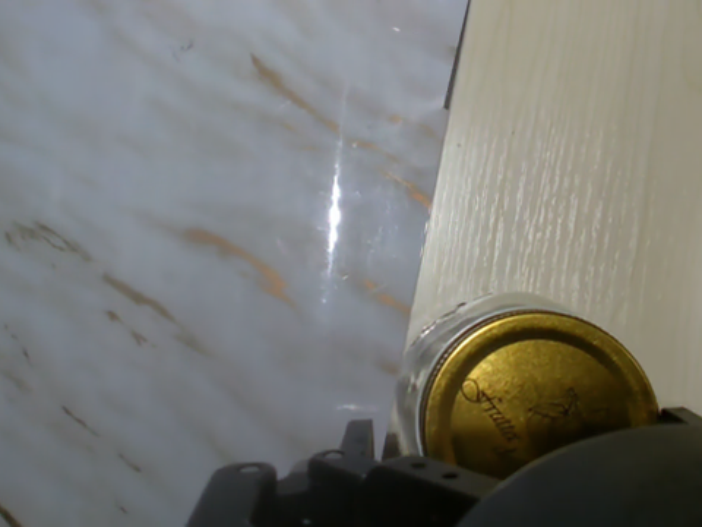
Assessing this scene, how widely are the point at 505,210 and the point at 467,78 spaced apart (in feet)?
0.198

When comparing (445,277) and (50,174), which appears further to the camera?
(50,174)

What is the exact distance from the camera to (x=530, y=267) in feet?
0.923

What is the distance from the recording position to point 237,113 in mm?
562

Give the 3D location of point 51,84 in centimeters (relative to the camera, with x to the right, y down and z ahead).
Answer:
(-24.8, -14.9, 57.3)

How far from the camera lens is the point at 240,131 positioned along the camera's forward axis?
1.841ft

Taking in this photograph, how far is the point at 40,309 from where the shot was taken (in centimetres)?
56.0

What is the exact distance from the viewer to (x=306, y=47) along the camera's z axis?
0.563 meters

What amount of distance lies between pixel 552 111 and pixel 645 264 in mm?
78

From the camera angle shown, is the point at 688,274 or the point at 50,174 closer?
the point at 688,274

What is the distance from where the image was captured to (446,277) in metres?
0.283

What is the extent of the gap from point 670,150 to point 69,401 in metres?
0.483

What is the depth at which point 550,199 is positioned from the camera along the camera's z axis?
0.928ft

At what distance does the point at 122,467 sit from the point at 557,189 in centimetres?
42.8

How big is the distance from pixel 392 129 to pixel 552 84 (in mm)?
275

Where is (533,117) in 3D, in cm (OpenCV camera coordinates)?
(8.0, -6.4, 28.6)

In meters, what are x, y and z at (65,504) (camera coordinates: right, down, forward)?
(-0.228, 0.192, 0.548)

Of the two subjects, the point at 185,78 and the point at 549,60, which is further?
the point at 185,78

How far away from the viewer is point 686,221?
279mm

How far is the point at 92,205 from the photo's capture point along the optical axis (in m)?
0.564

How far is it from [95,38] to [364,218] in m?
0.271
